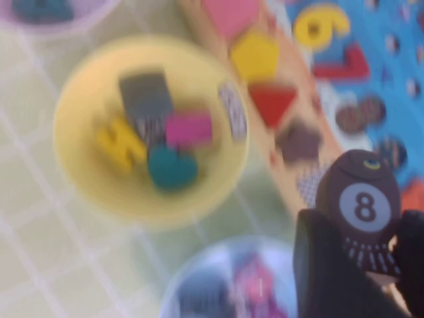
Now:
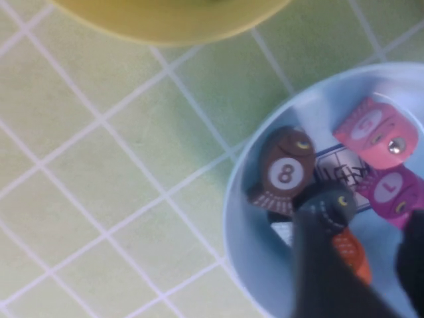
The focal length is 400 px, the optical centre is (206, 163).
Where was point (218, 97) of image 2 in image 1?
[168, 240]
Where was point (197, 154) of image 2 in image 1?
[149, 276]
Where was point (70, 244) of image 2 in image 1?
out of view
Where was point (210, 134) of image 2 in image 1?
[159, 263]
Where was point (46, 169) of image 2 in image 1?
[43, 279]
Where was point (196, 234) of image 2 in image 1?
out of view
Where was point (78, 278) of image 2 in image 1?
out of view
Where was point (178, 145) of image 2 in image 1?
[138, 269]
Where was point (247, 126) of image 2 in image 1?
[184, 260]
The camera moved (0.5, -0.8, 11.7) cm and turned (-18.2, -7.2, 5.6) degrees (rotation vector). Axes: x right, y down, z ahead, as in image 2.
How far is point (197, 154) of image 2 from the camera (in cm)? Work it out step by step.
In image 1: (149, 276)
Lens distortion: small
Without the rotation = (149, 276) rotated by (18.2, 7.2, -5.6) degrees = (206, 148)
Parallax in x = 206 - 197 = 9 px, too small to triangulate
Depth by eye ≈ 19.9 cm
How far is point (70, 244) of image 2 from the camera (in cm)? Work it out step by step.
In image 1: out of view, so can't triangulate
Depth by eye ≈ 21.9 cm
